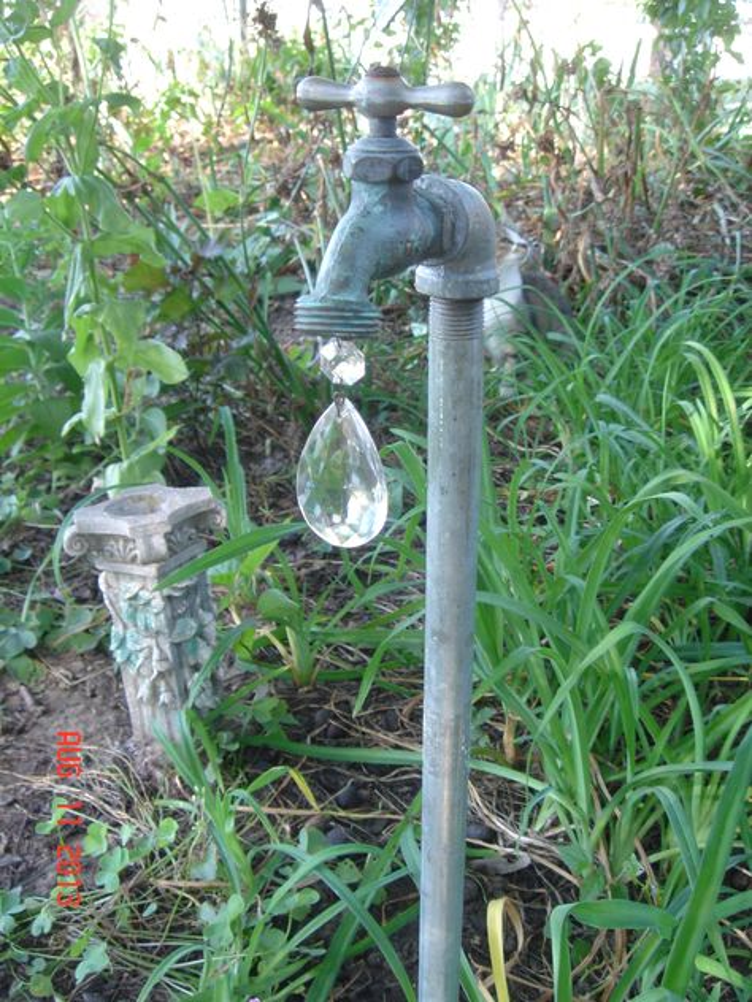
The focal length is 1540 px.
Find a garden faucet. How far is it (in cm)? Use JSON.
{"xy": [454, 435], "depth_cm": 68.3}
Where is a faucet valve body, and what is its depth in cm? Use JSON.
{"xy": [395, 210], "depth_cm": 63.7}
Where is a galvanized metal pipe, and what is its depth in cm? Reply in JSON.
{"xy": [448, 627], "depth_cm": 71.1}
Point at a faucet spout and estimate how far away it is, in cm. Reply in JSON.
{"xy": [368, 256], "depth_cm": 62.6}
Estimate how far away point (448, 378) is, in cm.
67.6
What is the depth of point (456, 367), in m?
0.673
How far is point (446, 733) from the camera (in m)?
0.728
